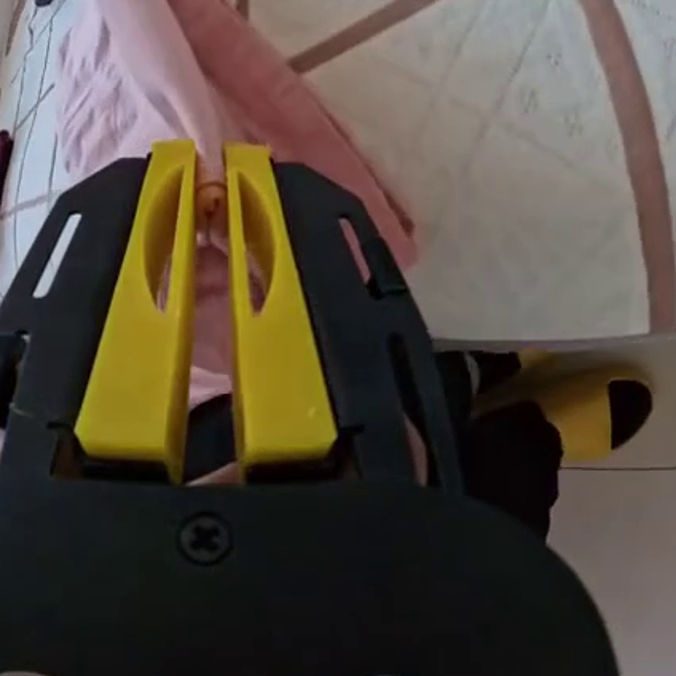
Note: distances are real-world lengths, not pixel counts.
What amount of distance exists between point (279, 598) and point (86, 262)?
66mm

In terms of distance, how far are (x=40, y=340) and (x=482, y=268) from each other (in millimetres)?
164

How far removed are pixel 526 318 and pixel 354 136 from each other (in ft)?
0.381

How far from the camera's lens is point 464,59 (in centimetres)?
15.0

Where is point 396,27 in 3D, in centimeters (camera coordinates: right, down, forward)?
(3.3, -13.0, 16.5)

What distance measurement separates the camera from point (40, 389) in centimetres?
6.1

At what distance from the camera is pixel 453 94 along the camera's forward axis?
0.156m

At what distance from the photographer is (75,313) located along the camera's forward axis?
70mm

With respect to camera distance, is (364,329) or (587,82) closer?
(364,329)

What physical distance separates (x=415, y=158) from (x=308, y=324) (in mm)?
119

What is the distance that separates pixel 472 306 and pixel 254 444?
16.5cm

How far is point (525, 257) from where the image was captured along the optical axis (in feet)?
0.547

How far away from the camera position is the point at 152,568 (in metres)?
0.048

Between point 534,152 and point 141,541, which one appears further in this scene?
point 534,152

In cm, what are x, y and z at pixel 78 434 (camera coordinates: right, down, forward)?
(-3.7, 1.6, 6.0)

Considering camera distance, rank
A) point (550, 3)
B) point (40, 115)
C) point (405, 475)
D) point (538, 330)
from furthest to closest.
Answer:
1. point (40, 115)
2. point (538, 330)
3. point (550, 3)
4. point (405, 475)

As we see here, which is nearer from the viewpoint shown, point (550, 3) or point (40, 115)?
point (550, 3)

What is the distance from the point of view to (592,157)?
13.6cm

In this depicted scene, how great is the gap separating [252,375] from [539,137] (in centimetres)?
13.3

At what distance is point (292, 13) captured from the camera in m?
0.198

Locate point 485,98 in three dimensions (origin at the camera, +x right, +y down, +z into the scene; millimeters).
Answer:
(59, -83, 149)

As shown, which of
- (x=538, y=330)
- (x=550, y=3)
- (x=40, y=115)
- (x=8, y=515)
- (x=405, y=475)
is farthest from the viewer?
(x=40, y=115)

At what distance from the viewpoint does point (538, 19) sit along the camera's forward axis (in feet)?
0.425
